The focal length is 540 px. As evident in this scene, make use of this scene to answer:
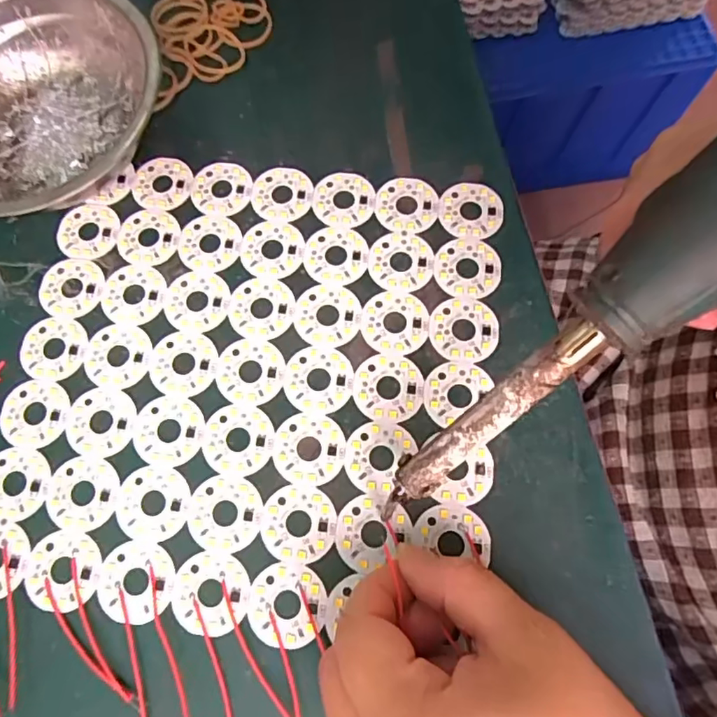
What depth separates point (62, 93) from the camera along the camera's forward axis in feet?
0.931

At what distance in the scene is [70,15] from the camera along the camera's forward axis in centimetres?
26.6

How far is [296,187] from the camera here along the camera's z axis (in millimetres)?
271

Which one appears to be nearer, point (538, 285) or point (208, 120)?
point (538, 285)

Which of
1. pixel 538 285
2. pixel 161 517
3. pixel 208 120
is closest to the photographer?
pixel 161 517

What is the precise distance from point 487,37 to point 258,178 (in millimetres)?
828

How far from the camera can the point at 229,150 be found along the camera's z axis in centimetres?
27.7

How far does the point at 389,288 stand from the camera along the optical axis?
254 mm

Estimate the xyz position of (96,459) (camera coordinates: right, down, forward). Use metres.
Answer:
(-0.113, 0.044, 0.226)

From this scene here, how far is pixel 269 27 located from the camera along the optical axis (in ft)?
0.983

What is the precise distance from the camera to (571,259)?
39.5 cm

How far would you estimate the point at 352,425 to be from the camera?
23.4 centimetres

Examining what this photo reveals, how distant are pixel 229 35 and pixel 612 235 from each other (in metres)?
0.229

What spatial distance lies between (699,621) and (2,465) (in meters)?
0.338

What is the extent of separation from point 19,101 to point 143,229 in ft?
0.352

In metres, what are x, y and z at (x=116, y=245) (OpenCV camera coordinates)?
(-0.119, -0.055, 0.259)

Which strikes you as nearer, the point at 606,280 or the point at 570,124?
the point at 606,280

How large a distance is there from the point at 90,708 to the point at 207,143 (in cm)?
25.9

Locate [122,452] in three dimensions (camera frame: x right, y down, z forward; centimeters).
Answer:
(-10.2, 4.1, 22.8)

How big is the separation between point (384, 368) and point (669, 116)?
1.068 m

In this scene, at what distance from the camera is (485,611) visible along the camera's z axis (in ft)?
0.576

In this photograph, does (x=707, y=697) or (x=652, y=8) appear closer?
(x=707, y=697)

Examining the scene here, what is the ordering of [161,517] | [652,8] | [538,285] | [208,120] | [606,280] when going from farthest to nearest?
[652,8] → [208,120] → [538,285] → [161,517] → [606,280]
